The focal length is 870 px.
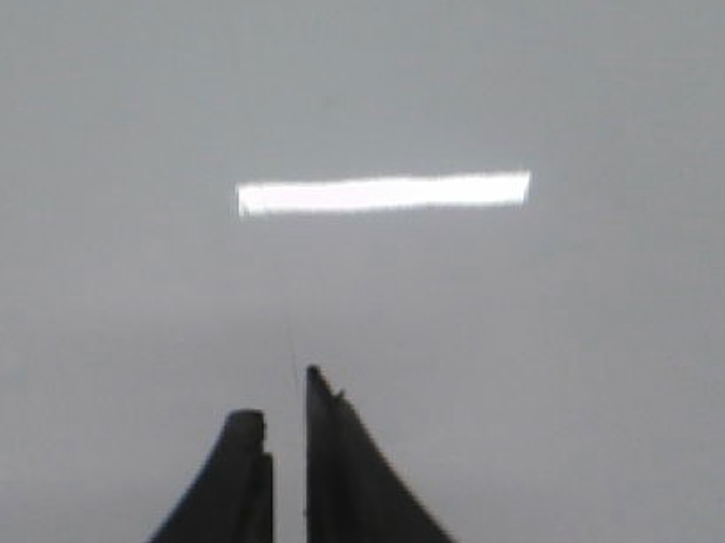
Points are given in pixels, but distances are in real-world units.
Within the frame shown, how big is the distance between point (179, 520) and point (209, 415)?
0.784ft

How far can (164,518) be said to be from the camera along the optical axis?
84 millimetres

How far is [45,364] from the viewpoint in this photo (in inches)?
12.50

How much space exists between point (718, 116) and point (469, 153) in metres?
0.087

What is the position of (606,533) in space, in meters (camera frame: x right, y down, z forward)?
(0.084, 0.091, 0.323)

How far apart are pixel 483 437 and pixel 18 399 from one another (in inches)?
6.69

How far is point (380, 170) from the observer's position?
32.1cm

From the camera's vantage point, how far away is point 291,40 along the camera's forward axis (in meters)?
0.320

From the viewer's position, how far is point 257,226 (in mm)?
320

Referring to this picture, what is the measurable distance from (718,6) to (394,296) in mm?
154

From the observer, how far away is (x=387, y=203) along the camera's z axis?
12.62 inches

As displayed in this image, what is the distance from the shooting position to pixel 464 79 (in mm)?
322

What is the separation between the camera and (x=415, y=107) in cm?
32.1

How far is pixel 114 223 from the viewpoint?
31.8 cm

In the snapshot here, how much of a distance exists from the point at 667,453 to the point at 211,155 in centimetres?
19.3

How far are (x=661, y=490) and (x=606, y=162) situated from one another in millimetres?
116

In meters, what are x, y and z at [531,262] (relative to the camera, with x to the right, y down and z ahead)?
(0.060, -0.003, 0.322)

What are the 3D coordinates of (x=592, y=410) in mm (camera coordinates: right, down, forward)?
(80, 48, 322)
